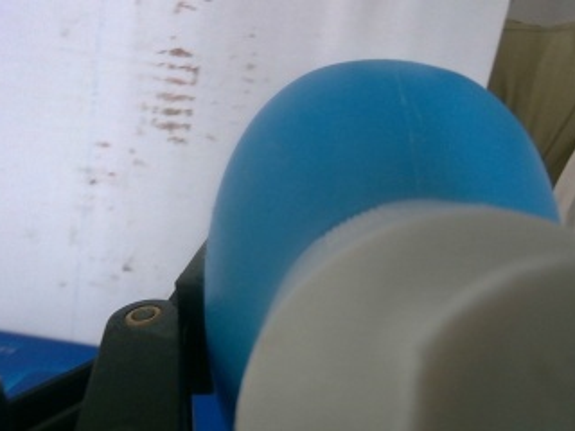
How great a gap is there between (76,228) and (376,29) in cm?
29.0

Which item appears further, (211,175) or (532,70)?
(532,70)

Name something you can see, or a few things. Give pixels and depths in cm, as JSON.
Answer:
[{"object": "white cap", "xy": [478, 324], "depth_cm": 5.6}]

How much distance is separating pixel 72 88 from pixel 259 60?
14.8 cm

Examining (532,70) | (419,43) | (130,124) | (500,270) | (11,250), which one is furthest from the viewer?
(532,70)

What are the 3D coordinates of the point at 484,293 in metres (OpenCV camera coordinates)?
(0.031, 0.012, 0.058)

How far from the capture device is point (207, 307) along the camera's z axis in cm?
8.9

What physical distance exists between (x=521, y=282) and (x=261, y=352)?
0.043 metres

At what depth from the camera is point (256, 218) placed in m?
0.084

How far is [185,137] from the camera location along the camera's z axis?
1.041ft

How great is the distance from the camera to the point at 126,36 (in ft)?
1.005

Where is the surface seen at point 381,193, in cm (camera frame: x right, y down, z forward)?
(1.9, -0.4, 7.7)

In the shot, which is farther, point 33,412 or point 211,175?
point 211,175

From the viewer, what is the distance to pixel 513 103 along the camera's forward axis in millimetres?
389

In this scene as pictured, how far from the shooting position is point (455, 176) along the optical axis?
78 millimetres

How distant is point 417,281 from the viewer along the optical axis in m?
0.061

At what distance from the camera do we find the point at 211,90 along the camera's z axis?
1.014ft

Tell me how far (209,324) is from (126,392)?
0.024 metres
